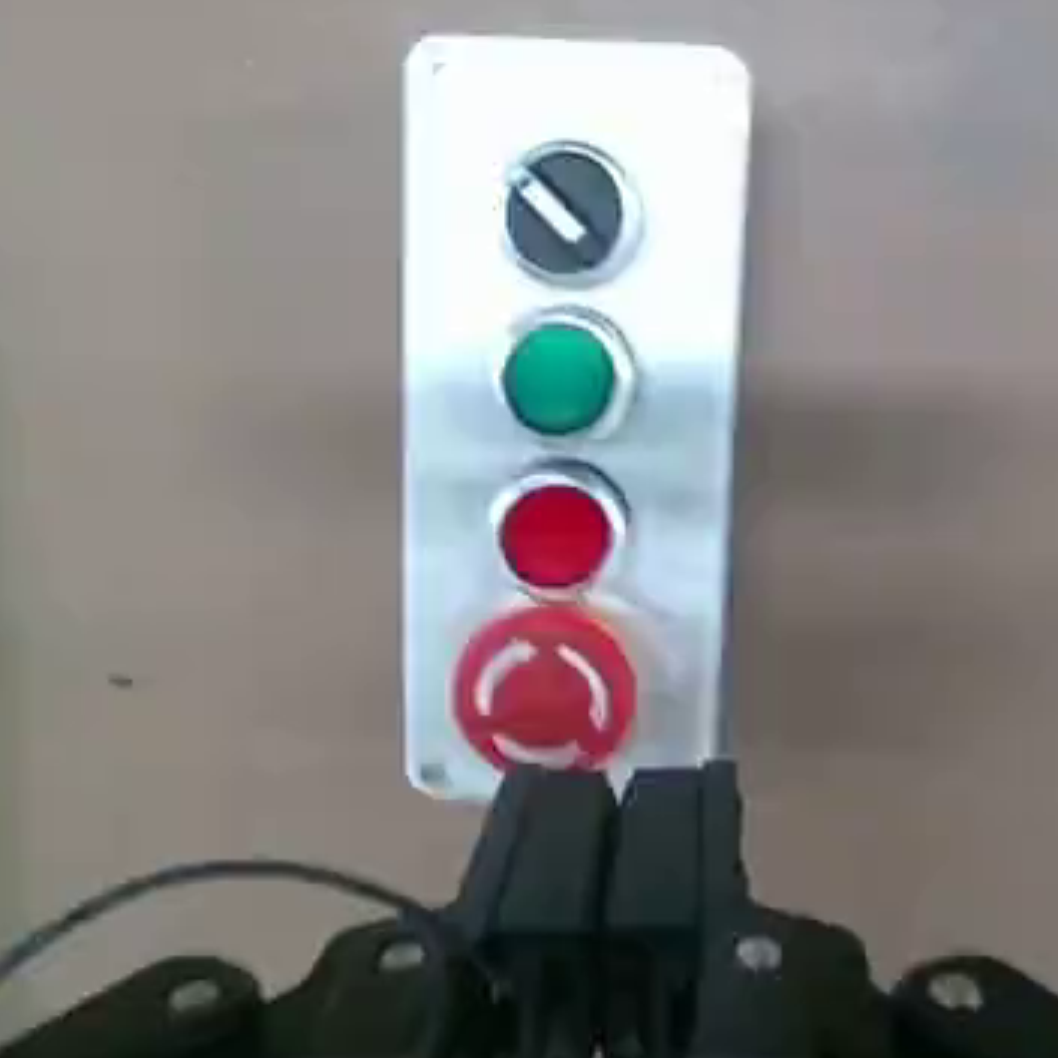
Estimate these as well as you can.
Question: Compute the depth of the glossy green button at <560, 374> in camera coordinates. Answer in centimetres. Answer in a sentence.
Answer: The glossy green button at <560, 374> lies at roughly 23.7 centimetres from the camera.

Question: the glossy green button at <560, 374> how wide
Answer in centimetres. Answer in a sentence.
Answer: The physical width of the glossy green button at <560, 374> comes out to 2.3 centimetres.

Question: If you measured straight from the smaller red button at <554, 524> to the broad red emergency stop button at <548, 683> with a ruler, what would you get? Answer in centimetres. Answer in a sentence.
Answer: The distance from the smaller red button at <554, 524> to the broad red emergency stop button at <548, 683> is 3.3 centimetres.

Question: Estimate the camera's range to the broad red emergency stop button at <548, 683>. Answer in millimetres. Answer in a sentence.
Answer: The broad red emergency stop button at <548, 683> lies at roughly 242 millimetres from the camera.

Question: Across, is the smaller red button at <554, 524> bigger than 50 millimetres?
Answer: No

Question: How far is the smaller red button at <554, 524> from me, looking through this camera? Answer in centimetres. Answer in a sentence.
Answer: The smaller red button at <554, 524> has a depth from the camera of 24.4 centimetres.

